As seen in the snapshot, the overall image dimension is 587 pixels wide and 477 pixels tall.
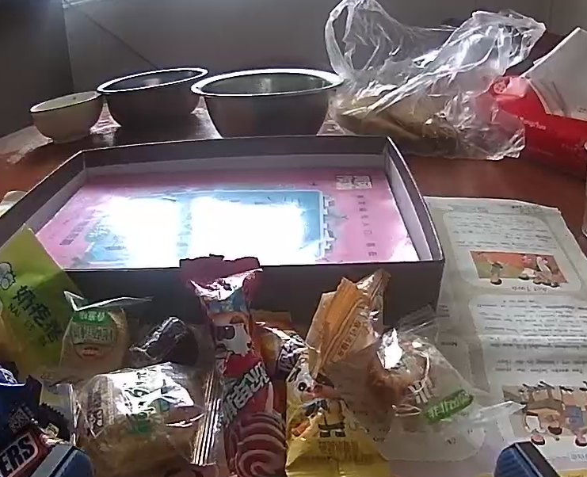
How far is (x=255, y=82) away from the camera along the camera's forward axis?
603mm

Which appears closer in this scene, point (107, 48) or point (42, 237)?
point (42, 237)

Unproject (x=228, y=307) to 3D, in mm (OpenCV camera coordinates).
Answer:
(-28, 29, 205)

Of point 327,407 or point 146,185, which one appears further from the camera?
point 146,185

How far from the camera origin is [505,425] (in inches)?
7.62

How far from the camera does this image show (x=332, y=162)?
1.470ft

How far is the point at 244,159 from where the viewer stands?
450mm

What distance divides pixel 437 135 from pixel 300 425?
408 mm

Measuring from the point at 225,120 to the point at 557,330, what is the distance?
397 mm

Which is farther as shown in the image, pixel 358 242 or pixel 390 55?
pixel 390 55

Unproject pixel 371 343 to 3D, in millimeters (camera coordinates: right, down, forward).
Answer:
(32, 43, 194)

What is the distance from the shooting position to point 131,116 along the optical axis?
654 mm

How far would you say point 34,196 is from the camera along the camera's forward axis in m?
0.369

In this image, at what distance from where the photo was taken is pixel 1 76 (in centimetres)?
105.5

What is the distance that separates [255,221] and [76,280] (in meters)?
0.144

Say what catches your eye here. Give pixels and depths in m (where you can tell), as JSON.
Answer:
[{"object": "shallow dark box", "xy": [421, 223]}, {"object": "red candy pack", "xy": [248, 387], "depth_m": 0.182}, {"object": "clear plastic bag", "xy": [430, 70]}, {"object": "red tissue box", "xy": [549, 118], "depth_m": 0.479}, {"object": "yellow pack", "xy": [331, 435], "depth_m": 0.164}, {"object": "green-wrapped cake", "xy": [30, 308], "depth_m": 0.240}]

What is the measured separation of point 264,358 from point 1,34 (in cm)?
125.6

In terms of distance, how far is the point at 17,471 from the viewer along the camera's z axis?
0.156 meters
